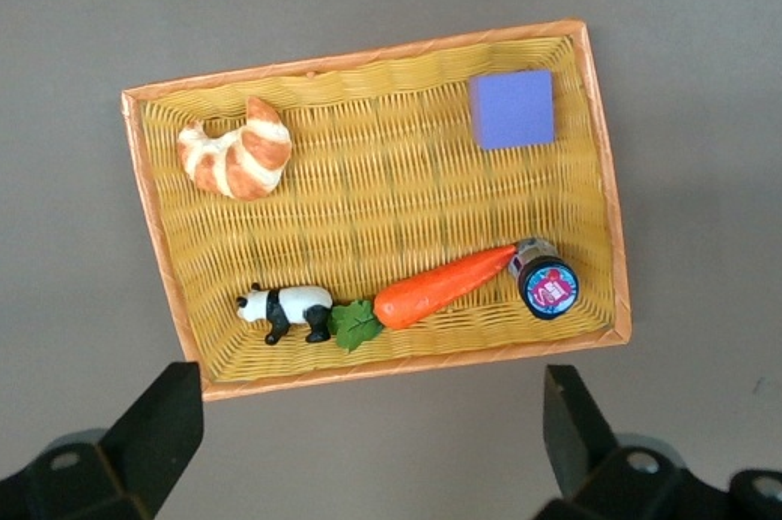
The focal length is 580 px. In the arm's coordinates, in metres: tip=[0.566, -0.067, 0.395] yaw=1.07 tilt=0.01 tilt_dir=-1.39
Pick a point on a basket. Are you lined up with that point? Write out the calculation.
Basket: at (390, 194)
Going straight down, the gripper lands at: (403, 205)
Gap right in the image ≈ -0.012 m
Gap up in the image ≈ 0.010 m
Image right, in the arm's axes = (cos(yaw), sin(yaw)) = (cos(1.07), sin(1.07)) = (0.480, 0.877)
Image up, in the arm's axes = (-sin(yaw), cos(yaw)) = (-0.877, 0.480)
Move = gap right · image right + gap up · image up = -0.012 · (0.480, 0.877) + 0.010 · (-0.877, 0.480) = (-0.015, -0.006) m
Goal = tip + move = (0.566, -0.067) + (-0.015, -0.006) = (0.551, -0.073) m
Length of the move = √((-0.015)² + (-0.006)²) = 0.016 m
Lined up (within 0.02 m)? 0.016 < 0.02, so yes
